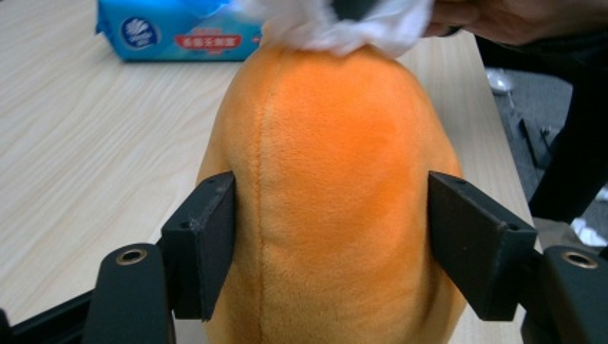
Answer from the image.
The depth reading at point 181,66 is 308 millimeters.
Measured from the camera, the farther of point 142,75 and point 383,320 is point 142,75.
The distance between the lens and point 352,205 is 77 millimeters.
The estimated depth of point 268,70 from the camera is 88 millimeters.
